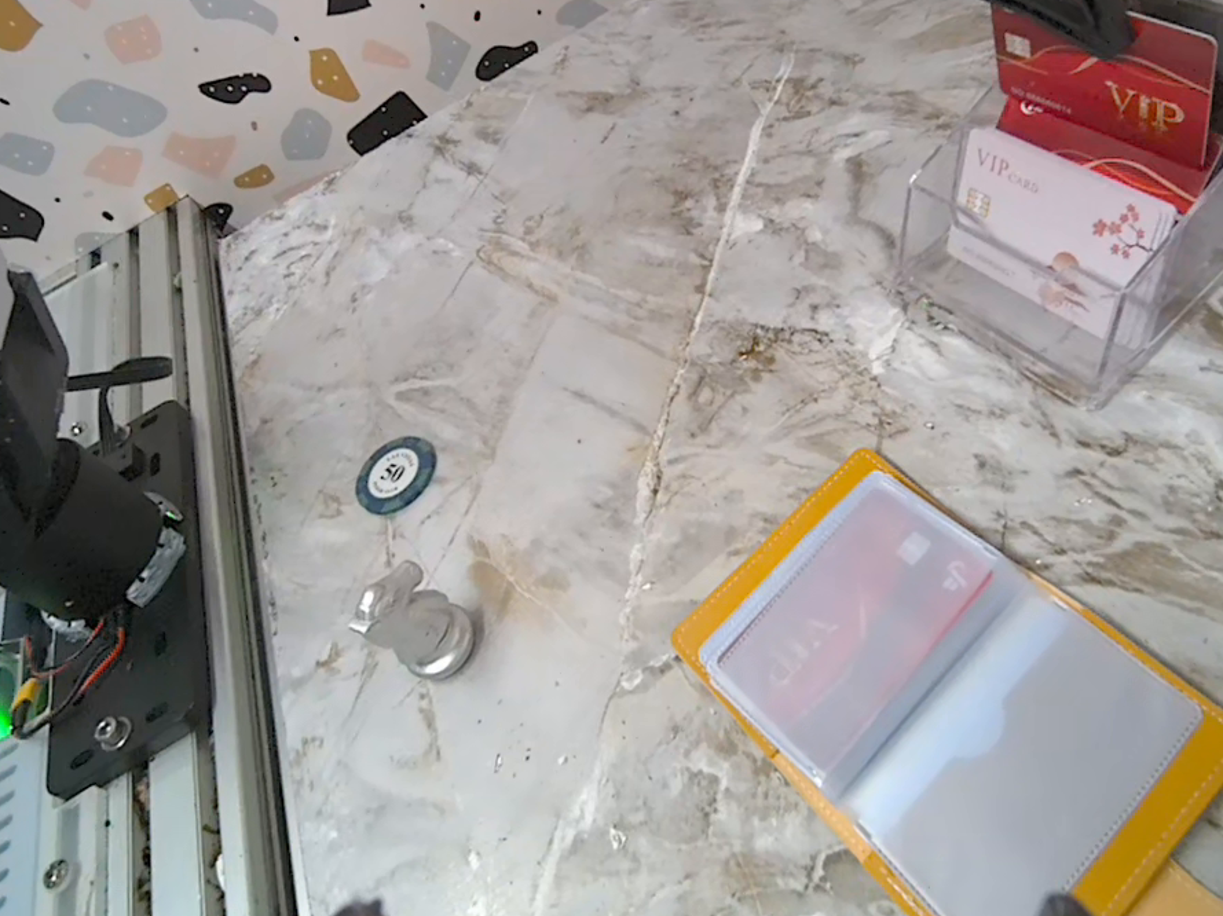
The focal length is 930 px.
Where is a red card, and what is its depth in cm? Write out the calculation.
Pixel: (1145, 95)
Endpoints: (995, 43), (1209, 104)
Size in pixels = √((1209 - 995)² + (104 - 43)²) = 223 px
True size ≈ 8.1 cm
Distance = focal length × true size / size in pixels = 930 × 8.1 / 223 = 33.8 cm
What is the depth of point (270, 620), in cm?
41.4
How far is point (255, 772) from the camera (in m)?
0.369
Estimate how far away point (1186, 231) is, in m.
0.327
